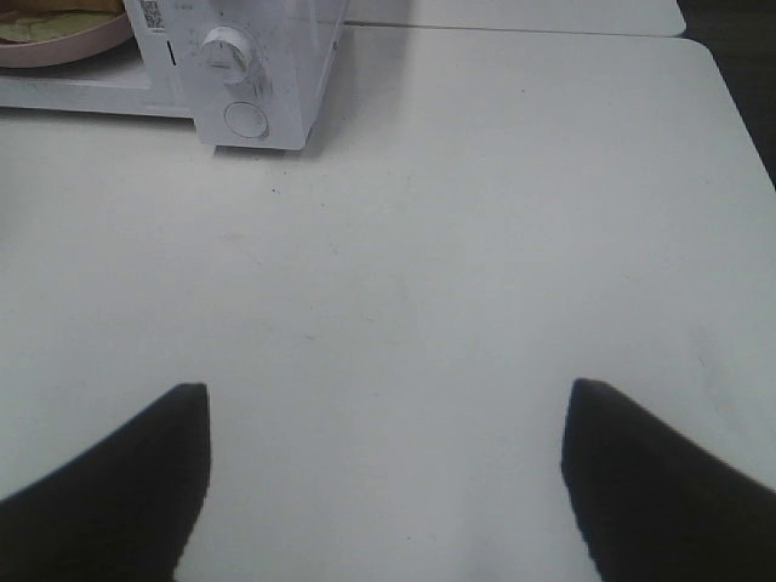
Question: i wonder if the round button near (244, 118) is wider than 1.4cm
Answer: yes

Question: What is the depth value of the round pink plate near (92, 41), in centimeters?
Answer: 53.4cm or so.

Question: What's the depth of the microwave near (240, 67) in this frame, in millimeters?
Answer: Roughly 449mm.

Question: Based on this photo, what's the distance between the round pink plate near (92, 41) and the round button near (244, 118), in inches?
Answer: 6.3in

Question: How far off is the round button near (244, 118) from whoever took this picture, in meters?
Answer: Roughly 0.505m from the viewpoint.

